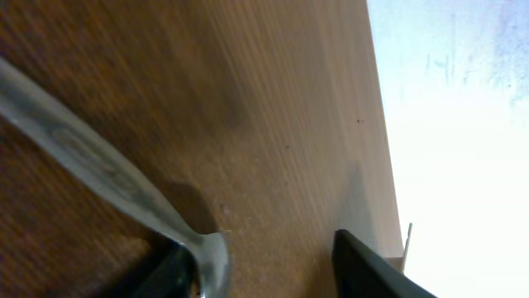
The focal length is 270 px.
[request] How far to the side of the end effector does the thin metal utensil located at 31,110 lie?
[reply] Left: 53 millimetres
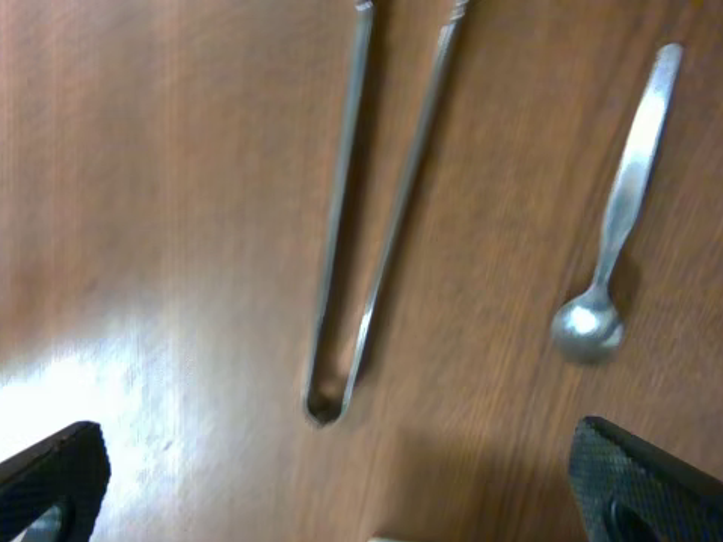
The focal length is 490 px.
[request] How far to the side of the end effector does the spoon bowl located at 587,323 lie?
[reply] Right: 108 millimetres
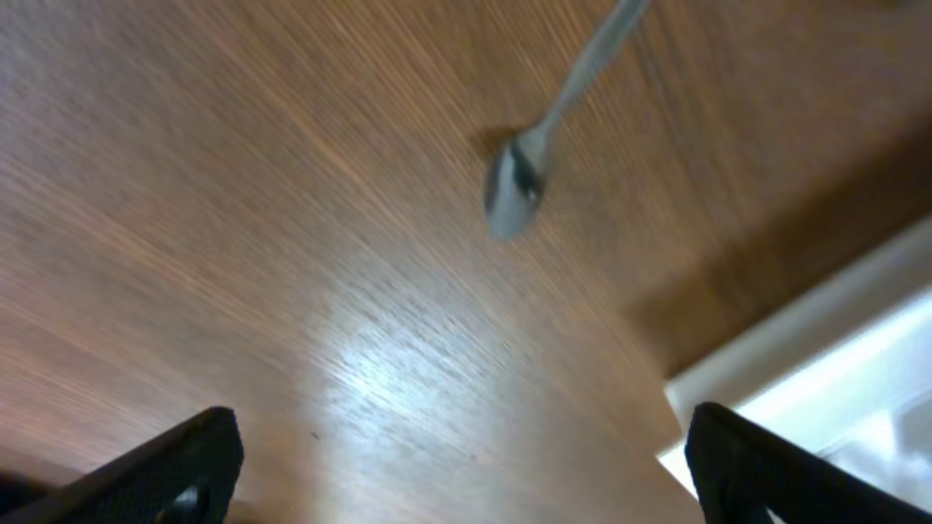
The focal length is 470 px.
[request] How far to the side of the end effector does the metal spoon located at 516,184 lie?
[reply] Right: 18 millimetres
